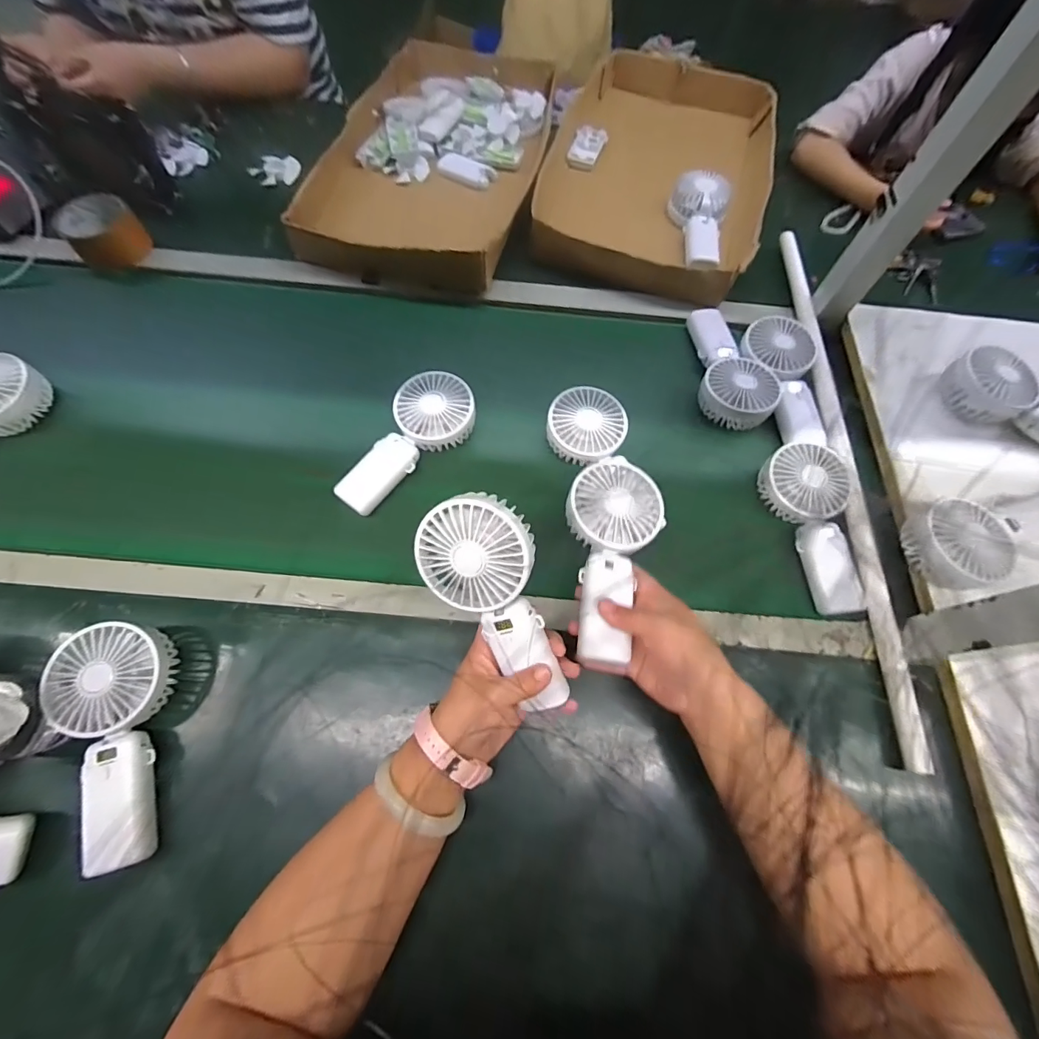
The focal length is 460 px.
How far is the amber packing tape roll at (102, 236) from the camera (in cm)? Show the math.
Edge pixels: (72, 199), (137, 267)
True size ≈ 12.5 cm
Apparent size = √((137 − 72)² + (267 − 199)²) = 94 px
Distance from the camera = focal length × true size / apparent size = 460 × 12.5 / 94 = 61.2 cm
